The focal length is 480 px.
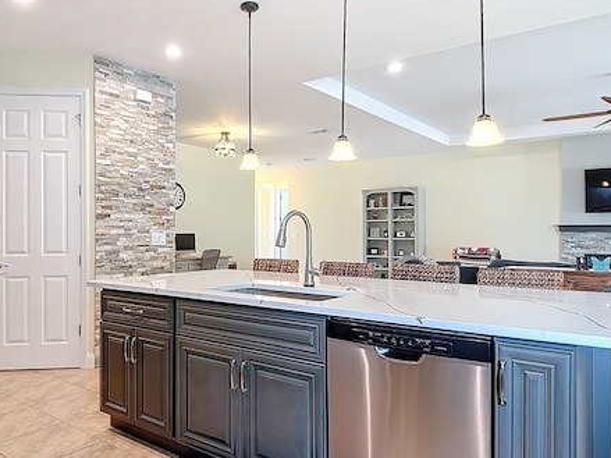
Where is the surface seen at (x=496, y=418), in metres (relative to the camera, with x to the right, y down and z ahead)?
(0.62, 0.62, 1.65)

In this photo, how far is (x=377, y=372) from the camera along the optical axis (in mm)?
1856

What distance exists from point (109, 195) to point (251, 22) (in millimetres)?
1918

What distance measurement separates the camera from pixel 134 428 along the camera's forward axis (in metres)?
2.74

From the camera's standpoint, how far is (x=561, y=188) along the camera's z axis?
282 inches

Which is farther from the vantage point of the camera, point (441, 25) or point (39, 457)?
point (441, 25)

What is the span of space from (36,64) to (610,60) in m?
5.04

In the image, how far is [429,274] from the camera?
328 centimetres

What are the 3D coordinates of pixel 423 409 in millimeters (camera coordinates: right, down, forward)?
(411, 637, 1756)

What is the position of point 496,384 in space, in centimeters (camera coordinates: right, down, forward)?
(62, 51, 165)

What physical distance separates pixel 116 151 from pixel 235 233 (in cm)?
482

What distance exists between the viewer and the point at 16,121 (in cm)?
381

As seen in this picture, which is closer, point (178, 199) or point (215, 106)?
point (215, 106)

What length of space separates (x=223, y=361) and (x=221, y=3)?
2.26 m

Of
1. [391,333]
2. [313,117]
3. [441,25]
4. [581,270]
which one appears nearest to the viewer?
[391,333]

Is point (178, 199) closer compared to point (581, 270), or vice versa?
point (581, 270)

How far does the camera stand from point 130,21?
3.27 m

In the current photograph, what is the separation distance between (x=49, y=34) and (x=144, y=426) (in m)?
2.90

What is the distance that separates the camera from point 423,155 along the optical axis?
28.8ft

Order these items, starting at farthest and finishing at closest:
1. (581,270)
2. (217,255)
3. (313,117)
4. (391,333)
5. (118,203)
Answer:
(217,255)
(313,117)
(581,270)
(118,203)
(391,333)

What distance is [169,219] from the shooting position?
15.0 ft

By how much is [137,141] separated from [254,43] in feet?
4.76

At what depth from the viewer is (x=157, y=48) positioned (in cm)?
381
